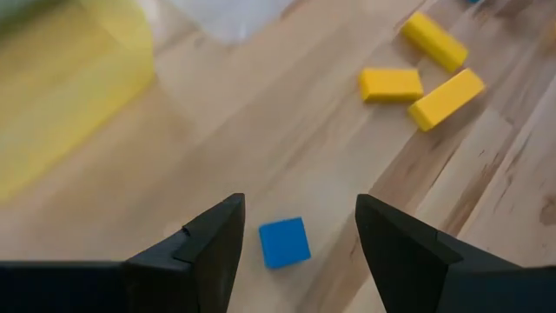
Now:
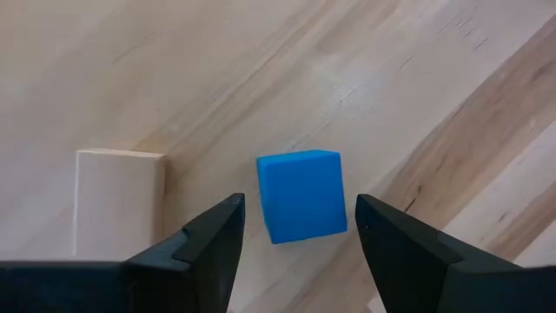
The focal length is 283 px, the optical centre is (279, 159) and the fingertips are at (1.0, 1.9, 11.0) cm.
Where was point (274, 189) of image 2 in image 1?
[269, 239]
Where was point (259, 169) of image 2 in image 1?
[260, 233]
